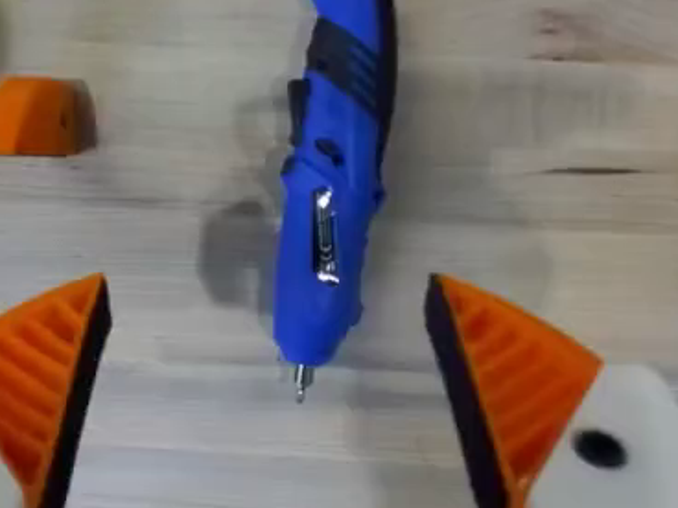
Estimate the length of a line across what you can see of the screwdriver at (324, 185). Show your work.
Real size ≈ 5.4 cm
Edge pixels: (281, 181), (384, 192)
Size in pixels = √((384 − 281)² + (192 − 181)²) = 104 px
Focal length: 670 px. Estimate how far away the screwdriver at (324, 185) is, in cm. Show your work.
Depth = focal length × real size / size in pixels = 670 × 5.4 / 104 = 34.8 cm
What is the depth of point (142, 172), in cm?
38.2
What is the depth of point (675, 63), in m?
0.362
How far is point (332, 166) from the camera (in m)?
0.339
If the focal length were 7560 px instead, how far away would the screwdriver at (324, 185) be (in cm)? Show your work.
Depth = focal length × real size / size in pixels = 7560 × 5.4 / 104 = 392.5 cm
